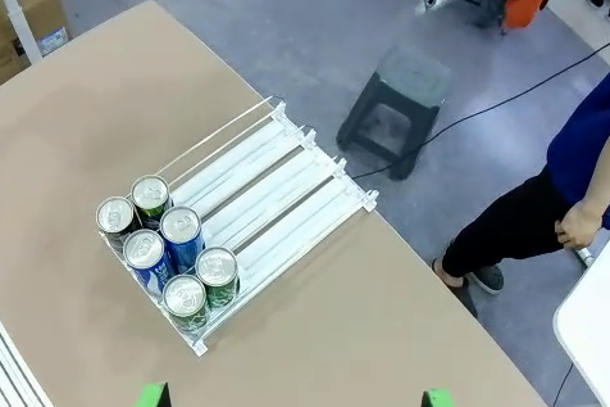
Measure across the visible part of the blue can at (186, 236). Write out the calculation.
True size ≈ 4.5 cm
Edge pixels: (167, 245), (200, 231)
Size in the image = √((200 - 167)² + (245 - 231)²) = 36 px
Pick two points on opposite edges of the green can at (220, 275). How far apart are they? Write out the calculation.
True size ≈ 4.3 cm
Edge pixels: (202, 280), (237, 272)
Size in the image = √((237 - 202)² + (280 - 272)²) = 36 px
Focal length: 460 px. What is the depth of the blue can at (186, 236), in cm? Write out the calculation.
Depth = focal length · true size / size in the image = 460 · 4.5 / 36 = 57.5 cm
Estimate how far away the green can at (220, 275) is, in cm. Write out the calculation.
Depth = focal length · true size / size in the image = 460 · 4.3 / 36 = 54.9 cm
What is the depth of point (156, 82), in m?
0.80
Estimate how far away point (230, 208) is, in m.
0.72
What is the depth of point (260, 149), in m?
0.77
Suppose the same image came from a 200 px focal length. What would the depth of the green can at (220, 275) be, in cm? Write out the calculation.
Depth = focal length · true size / size in the image = 200 · 4.3 / 36 = 23.9 cm
